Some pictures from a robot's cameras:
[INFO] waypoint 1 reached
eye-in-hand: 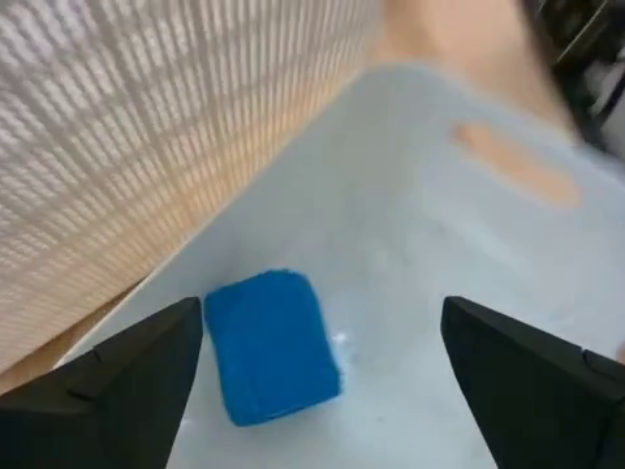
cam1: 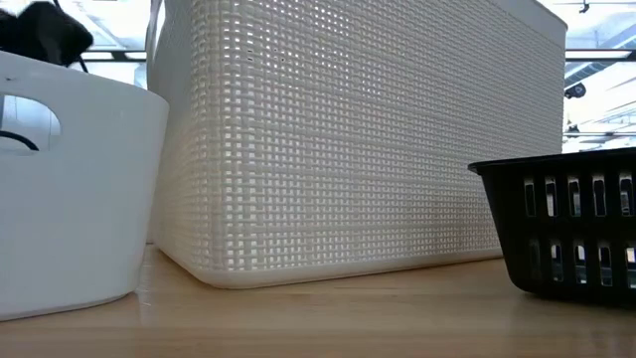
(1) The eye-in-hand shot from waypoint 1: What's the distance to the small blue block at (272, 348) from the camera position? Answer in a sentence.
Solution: I'd estimate 16.4 centimeters.
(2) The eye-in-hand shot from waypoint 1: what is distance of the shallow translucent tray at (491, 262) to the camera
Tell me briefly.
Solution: Estimated at 23.4 centimeters.
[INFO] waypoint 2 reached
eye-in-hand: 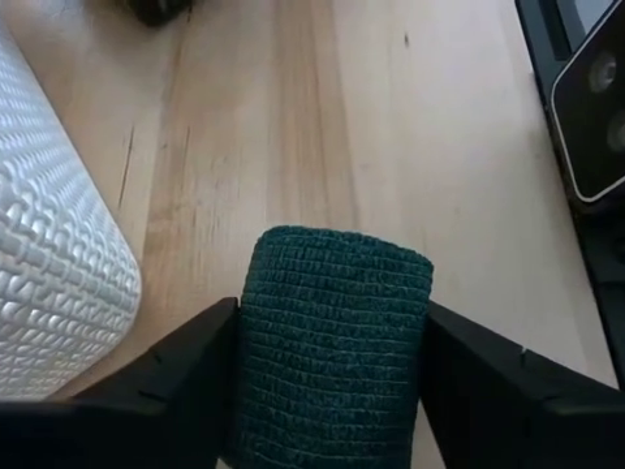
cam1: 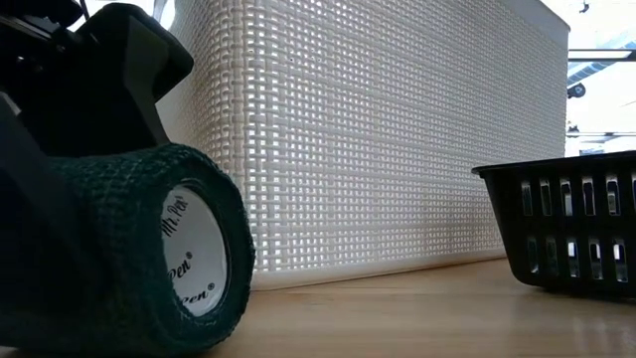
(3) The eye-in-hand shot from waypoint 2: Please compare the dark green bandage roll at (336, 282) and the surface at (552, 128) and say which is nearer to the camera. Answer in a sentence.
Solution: That's the dark green bandage roll at (336, 282).
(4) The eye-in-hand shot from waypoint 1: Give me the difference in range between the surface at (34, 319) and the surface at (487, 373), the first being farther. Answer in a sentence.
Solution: My estimate is 8.8 centimeters.
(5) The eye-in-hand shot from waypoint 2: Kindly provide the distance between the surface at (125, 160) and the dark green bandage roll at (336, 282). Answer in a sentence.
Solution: They're about 10.8 centimeters apart.
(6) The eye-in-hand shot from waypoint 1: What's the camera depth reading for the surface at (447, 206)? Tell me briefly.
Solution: About 24.7 centimeters from the camera.
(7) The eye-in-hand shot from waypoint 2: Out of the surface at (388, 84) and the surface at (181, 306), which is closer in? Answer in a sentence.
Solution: The surface at (181, 306) is nearer the lens.
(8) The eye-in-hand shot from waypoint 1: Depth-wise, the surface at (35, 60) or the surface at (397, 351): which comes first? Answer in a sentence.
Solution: It's the surface at (35, 60).
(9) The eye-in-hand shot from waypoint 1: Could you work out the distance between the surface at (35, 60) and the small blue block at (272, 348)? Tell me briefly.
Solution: Estimated: 12.1 centimeters.
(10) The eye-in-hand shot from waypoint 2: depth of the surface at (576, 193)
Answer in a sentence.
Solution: I'd say 13.2 centimeters.
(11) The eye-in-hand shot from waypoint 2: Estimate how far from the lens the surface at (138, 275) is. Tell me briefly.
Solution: 13.9 centimeters, roughly.
